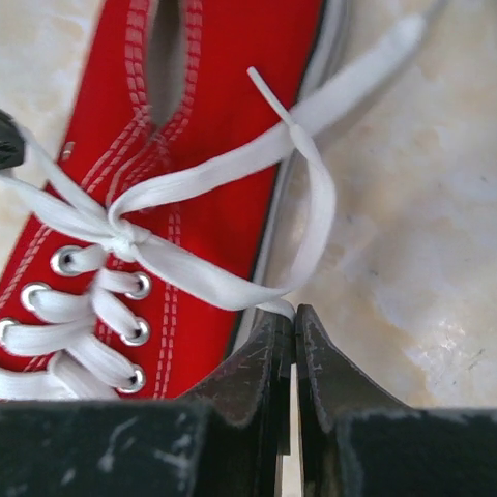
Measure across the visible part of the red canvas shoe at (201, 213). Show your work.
Real size ≈ 9.0 cm
Edge pixels: (62, 149), (316, 266)
Size in pixels = √((316 - 62)² + (266 - 149)²) = 280 px
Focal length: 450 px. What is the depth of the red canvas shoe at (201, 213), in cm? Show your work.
Distance = focal length × real size / size in pixels = 450 × 9.0 / 280 = 14.5 cm
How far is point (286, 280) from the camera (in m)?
0.16
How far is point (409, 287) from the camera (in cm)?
16.6
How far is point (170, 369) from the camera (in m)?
0.15
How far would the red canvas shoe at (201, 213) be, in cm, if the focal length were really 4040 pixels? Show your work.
Distance = focal length × real size / size in pixels = 4040 × 9.0 / 280 = 129.9 cm
